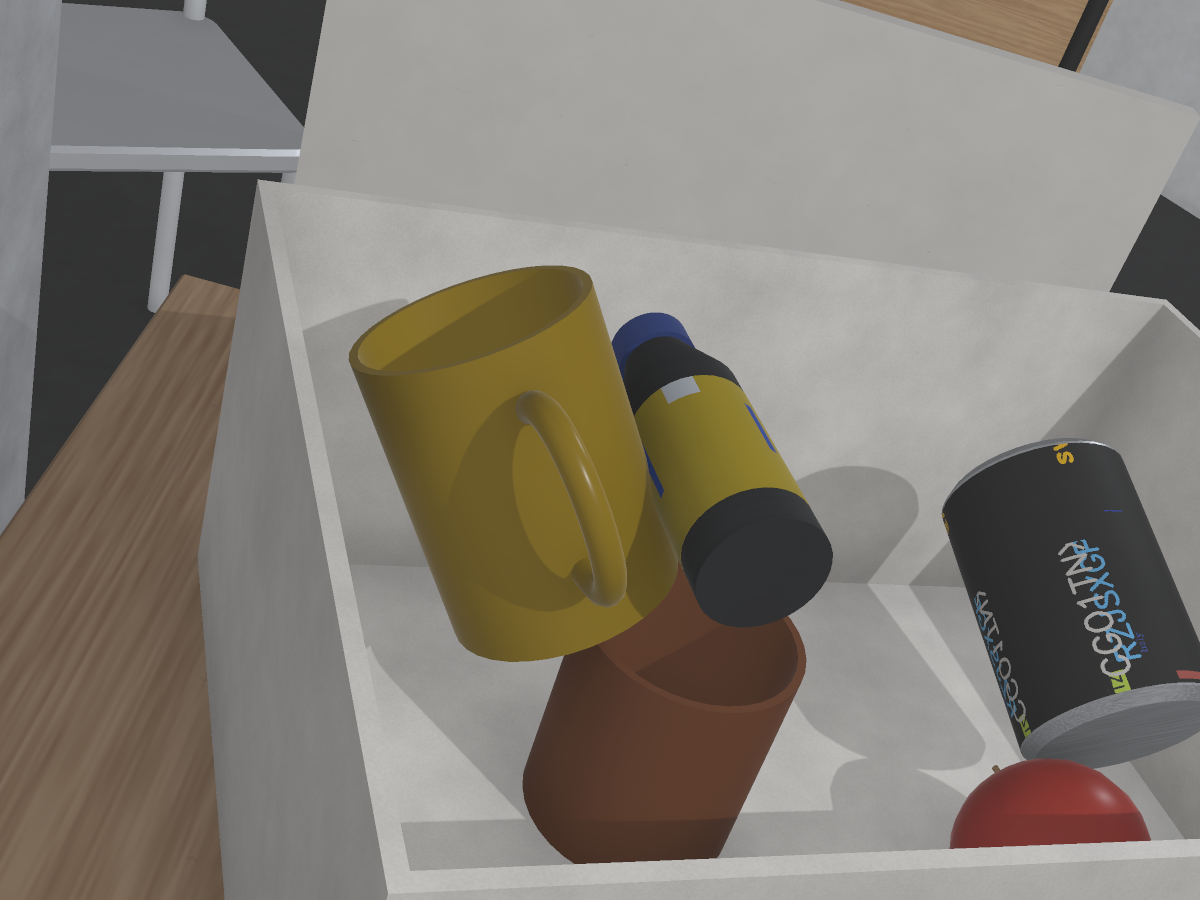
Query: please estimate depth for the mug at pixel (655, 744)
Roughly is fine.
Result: 477 mm
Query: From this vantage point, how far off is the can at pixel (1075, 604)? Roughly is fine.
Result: 528 mm
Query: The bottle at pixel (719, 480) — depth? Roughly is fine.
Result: 453 mm
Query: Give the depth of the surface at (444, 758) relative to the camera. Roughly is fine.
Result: 538 mm
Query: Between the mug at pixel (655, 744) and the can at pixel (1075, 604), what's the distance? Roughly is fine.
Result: 166 mm
